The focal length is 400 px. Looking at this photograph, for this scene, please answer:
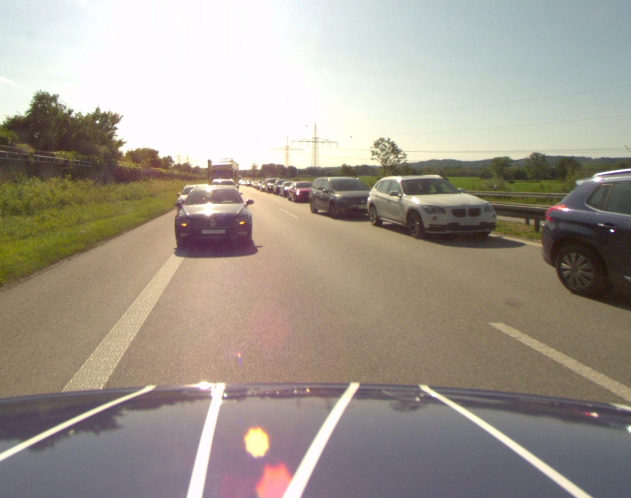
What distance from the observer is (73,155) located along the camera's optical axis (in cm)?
1923

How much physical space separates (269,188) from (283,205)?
75.1ft

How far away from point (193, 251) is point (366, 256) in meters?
3.91

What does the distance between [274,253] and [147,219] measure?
9.75 meters

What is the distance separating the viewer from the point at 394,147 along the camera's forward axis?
223 ft

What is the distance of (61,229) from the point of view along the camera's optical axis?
1216cm

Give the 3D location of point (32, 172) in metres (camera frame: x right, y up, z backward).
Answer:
(-12.41, 3.15, -14.82)

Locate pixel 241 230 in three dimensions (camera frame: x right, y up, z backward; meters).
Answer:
(-1.72, 0.41, -8.83)

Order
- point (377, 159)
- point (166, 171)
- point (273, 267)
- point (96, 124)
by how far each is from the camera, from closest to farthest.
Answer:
point (273, 267) → point (96, 124) → point (166, 171) → point (377, 159)

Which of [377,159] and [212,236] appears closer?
[212,236]

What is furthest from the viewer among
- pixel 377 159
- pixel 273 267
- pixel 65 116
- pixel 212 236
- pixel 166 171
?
pixel 377 159

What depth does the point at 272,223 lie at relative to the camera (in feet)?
49.9

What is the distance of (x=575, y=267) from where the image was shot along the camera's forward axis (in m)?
5.78

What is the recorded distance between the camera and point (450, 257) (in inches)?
358

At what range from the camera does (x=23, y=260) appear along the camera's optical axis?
774 cm

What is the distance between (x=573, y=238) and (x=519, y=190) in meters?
35.6

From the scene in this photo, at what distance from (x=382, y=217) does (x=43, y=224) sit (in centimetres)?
1113

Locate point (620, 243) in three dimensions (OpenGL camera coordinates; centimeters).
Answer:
(314, 13, -521)

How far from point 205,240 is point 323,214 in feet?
34.7

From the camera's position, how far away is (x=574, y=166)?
30943 mm

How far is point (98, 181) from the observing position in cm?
2311

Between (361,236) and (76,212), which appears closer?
(361,236)

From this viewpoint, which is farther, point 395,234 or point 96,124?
point 96,124
